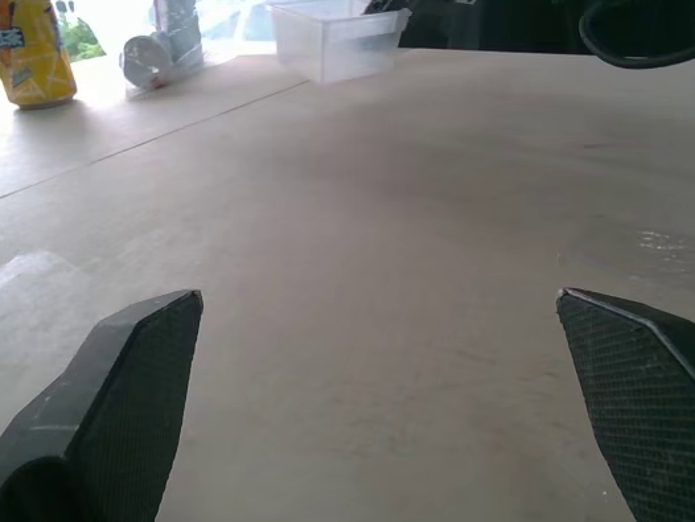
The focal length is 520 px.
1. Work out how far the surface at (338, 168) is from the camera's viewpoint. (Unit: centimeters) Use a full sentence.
Seen from the camera, the surface at (338, 168) lies at a depth of 32.3 cm.
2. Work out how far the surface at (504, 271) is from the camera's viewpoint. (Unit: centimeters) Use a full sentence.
Seen from the camera, the surface at (504, 271) lies at a depth of 21.7 cm.
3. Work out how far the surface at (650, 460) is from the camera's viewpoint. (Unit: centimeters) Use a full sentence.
Seen from the camera, the surface at (650, 460) lies at a depth of 7.4 cm.
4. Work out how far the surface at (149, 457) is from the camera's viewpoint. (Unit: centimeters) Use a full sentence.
Seen from the camera, the surface at (149, 457) lies at a depth of 7.2 cm.
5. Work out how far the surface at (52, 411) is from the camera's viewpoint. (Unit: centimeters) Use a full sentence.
Seen from the camera, the surface at (52, 411) lies at a depth of 6.0 cm.
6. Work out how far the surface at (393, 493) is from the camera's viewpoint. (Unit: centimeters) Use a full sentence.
Seen from the camera, the surface at (393, 493) lies at a depth of 13.0 cm.
